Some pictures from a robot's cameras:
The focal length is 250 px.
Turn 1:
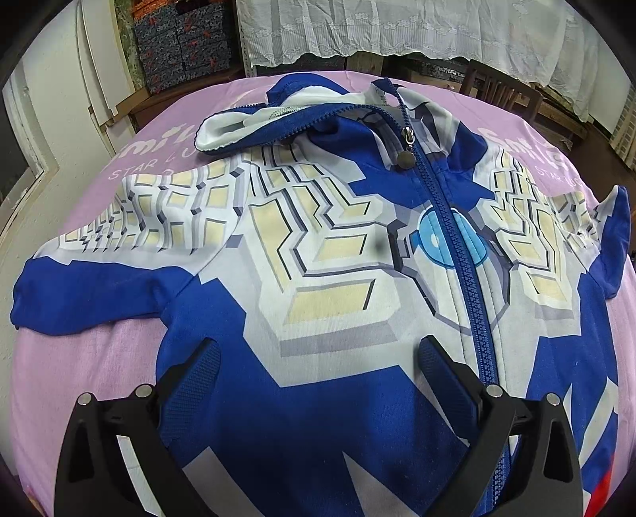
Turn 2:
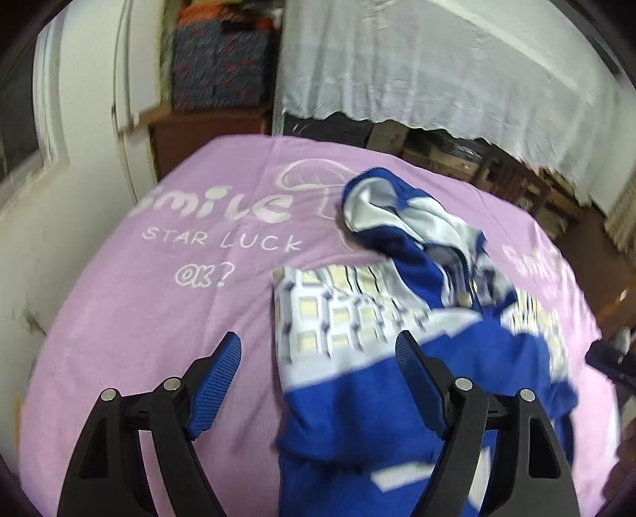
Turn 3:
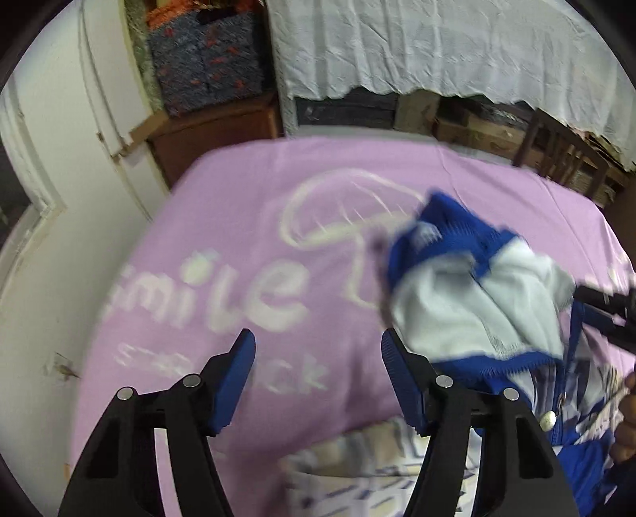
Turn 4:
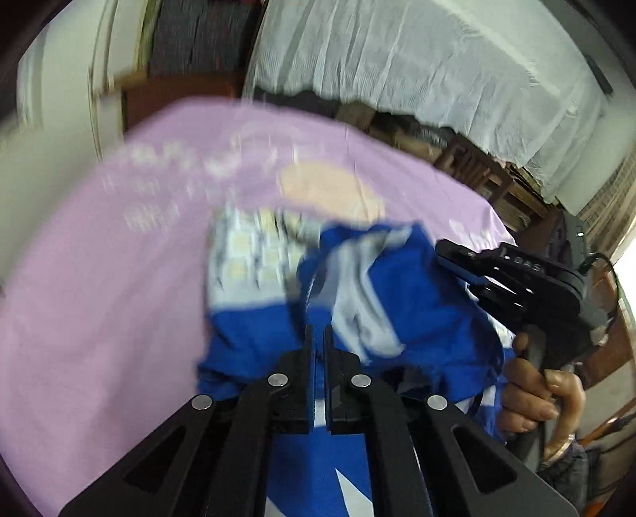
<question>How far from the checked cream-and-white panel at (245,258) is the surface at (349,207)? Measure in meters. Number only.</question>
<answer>0.175</answer>
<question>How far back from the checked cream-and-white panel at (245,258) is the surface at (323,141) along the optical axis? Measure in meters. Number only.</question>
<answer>0.235</answer>
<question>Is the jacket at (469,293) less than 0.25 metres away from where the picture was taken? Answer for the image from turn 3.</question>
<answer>Yes</answer>
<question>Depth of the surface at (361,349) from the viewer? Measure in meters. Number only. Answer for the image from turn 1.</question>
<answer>0.111</answer>
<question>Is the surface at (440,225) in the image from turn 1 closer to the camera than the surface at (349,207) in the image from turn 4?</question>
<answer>Yes</answer>
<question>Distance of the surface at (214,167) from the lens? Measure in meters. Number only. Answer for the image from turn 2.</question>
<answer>0.363</answer>
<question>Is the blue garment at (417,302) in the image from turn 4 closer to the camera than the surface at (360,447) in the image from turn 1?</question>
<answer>No</answer>
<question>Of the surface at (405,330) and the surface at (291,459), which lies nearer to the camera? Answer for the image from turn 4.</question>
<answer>surface at (291,459)</answer>
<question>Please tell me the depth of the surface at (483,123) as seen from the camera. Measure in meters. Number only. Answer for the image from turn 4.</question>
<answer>0.810</answer>
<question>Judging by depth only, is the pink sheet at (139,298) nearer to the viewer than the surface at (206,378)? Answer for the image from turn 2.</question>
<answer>No</answer>
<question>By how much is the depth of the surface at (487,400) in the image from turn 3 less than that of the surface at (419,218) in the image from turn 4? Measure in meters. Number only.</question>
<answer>0.305</answer>
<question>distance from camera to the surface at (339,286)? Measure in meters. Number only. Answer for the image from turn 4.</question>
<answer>0.179</answer>
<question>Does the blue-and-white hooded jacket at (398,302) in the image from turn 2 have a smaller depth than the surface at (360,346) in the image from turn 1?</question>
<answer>No</answer>
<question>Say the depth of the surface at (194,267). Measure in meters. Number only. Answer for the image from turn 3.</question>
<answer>0.218</answer>
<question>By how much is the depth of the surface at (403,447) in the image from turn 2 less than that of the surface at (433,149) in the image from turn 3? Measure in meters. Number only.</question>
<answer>0.193</answer>
